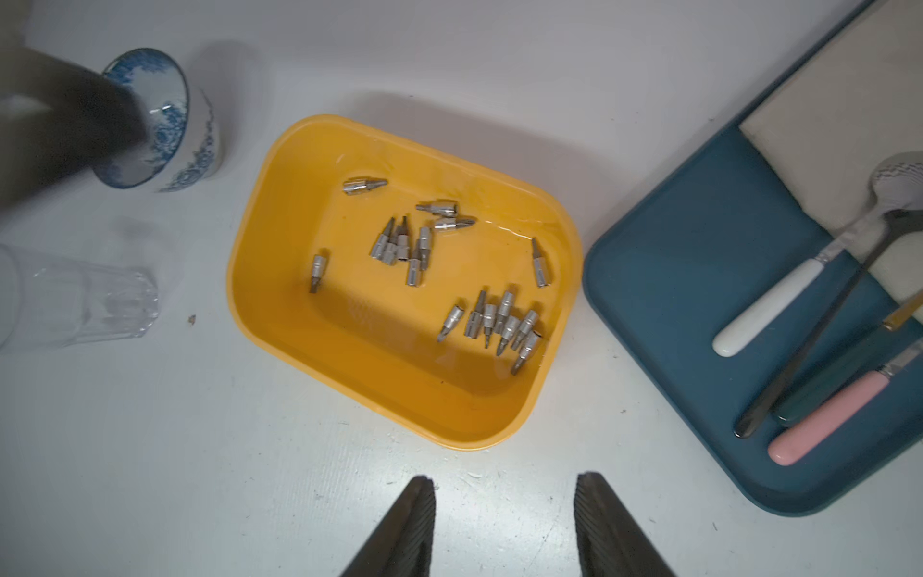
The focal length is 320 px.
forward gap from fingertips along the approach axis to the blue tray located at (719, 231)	17 centimetres.
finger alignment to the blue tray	Right by 18 centimetres, up by 2 centimetres.
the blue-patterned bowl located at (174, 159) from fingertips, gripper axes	Left by 27 centimetres, up by 6 centimetres, forward by 24 centimetres.
